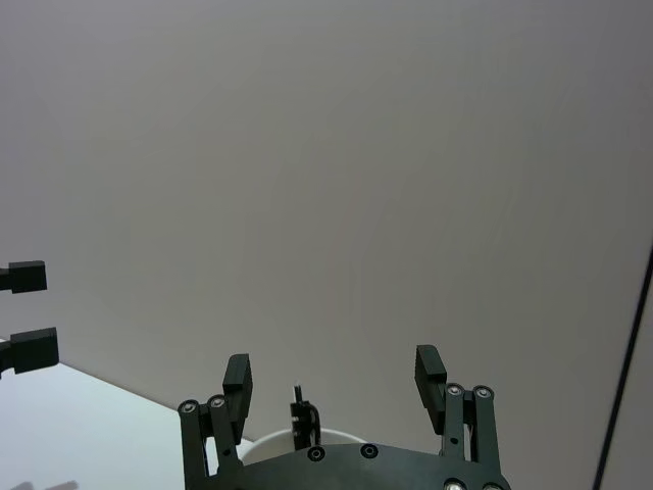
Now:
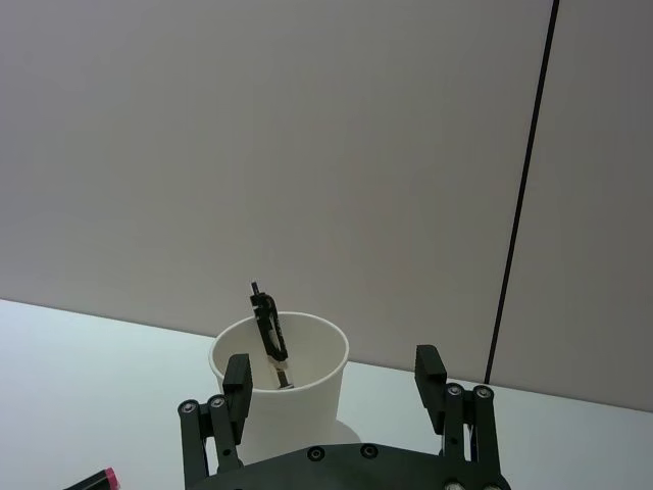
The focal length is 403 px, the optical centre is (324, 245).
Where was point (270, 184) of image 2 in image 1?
[330, 271]
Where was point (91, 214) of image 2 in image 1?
[136, 276]
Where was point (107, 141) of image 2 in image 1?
[169, 204]
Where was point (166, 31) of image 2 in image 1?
[250, 106]
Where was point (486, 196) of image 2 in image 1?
[588, 321]
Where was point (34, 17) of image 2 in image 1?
[132, 86]
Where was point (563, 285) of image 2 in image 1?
out of view
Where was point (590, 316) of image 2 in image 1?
out of view
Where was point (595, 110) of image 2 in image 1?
out of view
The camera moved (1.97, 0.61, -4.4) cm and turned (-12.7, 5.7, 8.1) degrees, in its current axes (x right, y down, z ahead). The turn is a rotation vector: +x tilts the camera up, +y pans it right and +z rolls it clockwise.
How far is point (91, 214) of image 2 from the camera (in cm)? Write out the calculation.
Match in image 1: (136, 276)
Lens distortion: small
Without the rotation = (136, 276) rotated by (12.7, -5.7, -8.1) degrees = (85, 216)
Disparity in x = 85 − 91 = -6 px, too small to triangulate
Depth by eye ≈ 47.2 cm
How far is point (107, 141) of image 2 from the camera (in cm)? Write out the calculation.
Match in image 1: (169, 204)
Lens distortion: small
Without the rotation = (169, 204) rotated by (12.7, -5.7, -8.1) degrees = (101, 134)
Disparity in y = 134 − 141 = -7 px, too small to triangulate
Depth by eye ≈ 43.0 cm
